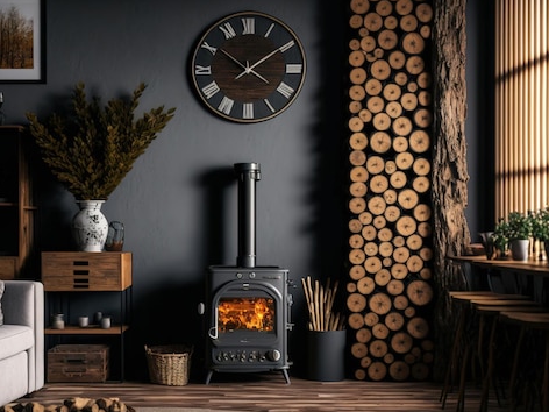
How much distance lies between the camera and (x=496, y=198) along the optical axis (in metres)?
6.07

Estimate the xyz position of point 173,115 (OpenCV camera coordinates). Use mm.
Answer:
(-710, -636, 6089)

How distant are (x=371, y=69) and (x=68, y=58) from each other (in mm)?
2137

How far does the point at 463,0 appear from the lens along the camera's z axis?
6011 millimetres

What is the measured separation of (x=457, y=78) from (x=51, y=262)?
9.83ft

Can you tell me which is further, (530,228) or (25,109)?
(25,109)

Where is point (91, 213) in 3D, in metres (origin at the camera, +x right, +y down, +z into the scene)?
(-1.22, 0.05, 5.71)

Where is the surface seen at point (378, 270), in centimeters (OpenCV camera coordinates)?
(71, 44, 589)

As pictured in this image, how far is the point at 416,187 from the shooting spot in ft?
19.4

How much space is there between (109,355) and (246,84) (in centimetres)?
213

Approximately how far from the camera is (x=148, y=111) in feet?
20.1

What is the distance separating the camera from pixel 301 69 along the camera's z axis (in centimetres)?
617

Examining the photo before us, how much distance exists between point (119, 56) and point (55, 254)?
4.97ft

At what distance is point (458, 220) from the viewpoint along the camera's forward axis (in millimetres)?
5916

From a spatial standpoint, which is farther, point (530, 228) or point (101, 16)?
point (101, 16)

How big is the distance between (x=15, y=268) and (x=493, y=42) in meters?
3.65

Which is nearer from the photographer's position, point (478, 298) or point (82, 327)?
point (478, 298)

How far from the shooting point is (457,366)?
5845 millimetres

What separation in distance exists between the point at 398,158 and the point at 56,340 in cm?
269

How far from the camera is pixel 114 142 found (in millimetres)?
5711

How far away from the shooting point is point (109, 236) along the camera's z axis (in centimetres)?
602
